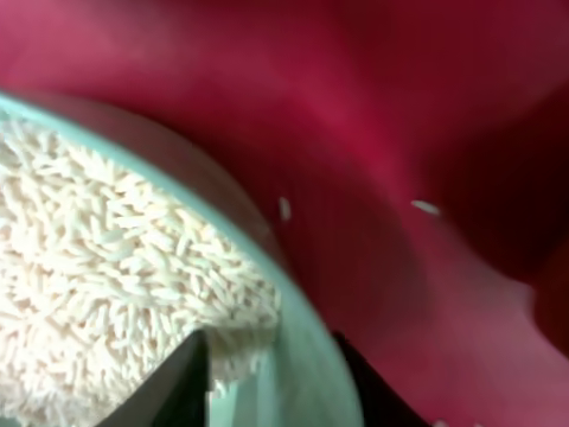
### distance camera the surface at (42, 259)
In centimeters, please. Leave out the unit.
9.9

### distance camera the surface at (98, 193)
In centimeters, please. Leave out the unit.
9.3

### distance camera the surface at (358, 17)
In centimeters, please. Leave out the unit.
7.7

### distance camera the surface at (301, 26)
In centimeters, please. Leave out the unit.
7.8

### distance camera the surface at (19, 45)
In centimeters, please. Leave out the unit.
7.8

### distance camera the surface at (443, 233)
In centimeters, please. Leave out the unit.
9.8

